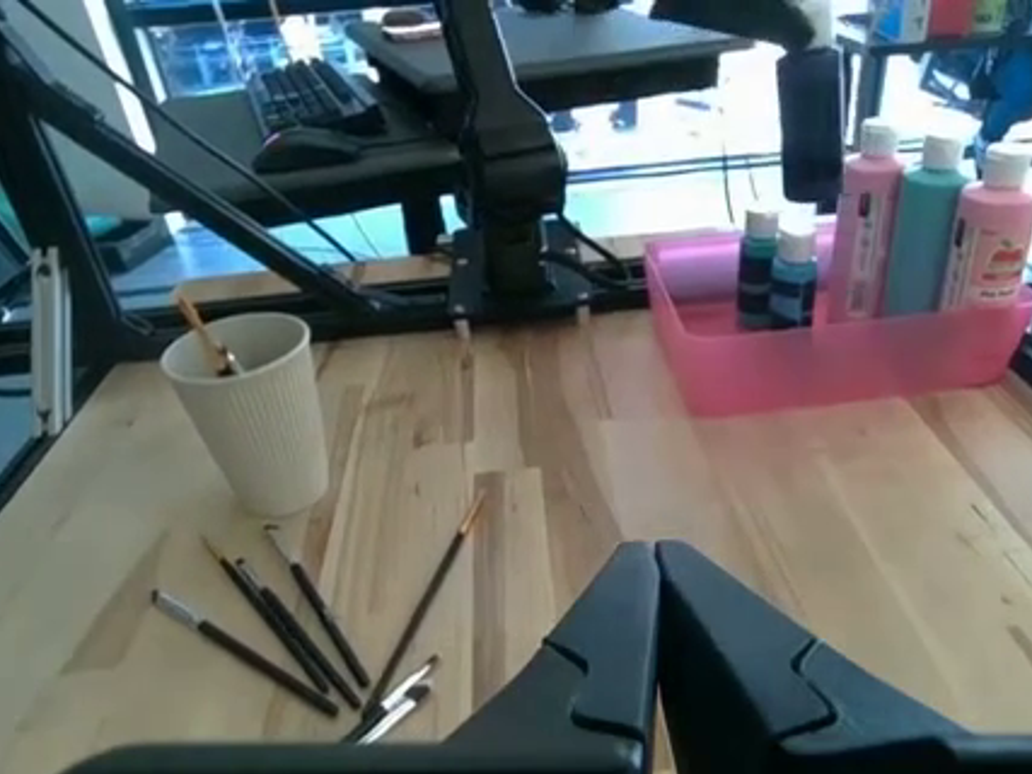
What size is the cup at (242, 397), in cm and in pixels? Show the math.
Actual span: about 12.2 cm
Endpoints: (229, 317), (261, 512)
Span in pixels = sqrt((261 - 229)^2 + (512 - 317)^2) = 198 px
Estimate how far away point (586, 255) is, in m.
0.750
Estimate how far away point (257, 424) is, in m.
0.445
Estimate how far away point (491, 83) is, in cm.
62.5
